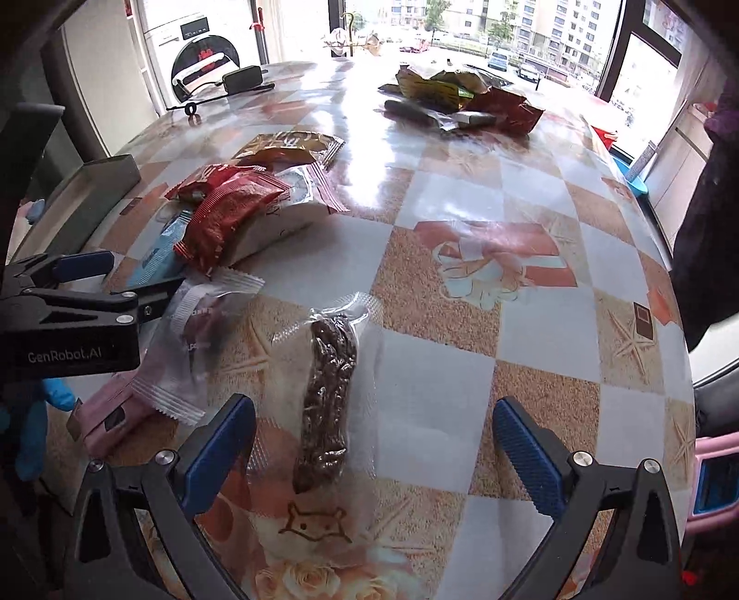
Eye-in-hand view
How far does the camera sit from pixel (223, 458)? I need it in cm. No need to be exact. approximately 8 centimeters
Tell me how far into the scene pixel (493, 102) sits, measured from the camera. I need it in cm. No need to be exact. approximately 23 centimeters
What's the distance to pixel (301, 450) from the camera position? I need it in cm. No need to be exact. approximately 10 centimeters
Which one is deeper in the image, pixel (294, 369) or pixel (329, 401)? pixel (294, 369)
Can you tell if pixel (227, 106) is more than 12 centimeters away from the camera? yes
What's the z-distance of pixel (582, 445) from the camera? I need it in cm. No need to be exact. approximately 10 centimeters
